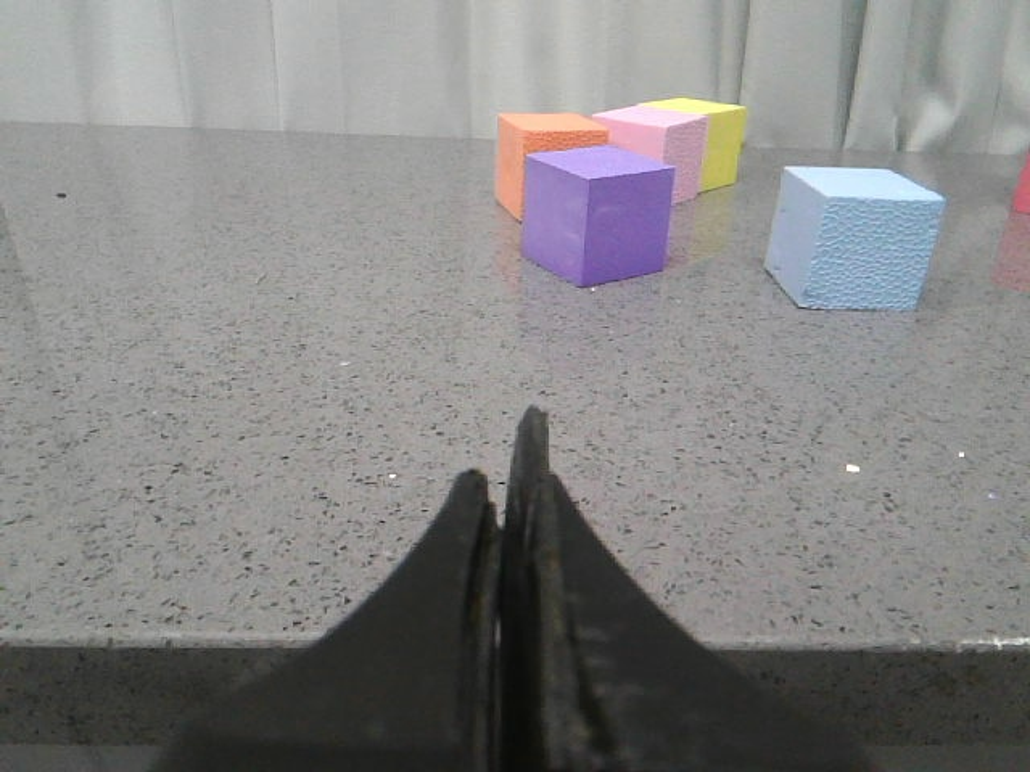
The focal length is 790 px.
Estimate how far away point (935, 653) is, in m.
0.20
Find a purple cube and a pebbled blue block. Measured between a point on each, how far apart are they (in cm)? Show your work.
Purple cube: at (599, 201), depth ≈ 40.6 cm
Pebbled blue block: at (853, 237), depth ≈ 39.0 cm
Difference across the image ≈ 12.5 cm
Depth difference = 40.6 - 39.0 = 1.6 cm
Distance = sqrt(difference across the image^2 + depth difference^2) = sqrt(12.5^2 + 1.6^2) = 12.6 cm
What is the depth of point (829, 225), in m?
0.39
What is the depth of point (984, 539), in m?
0.24
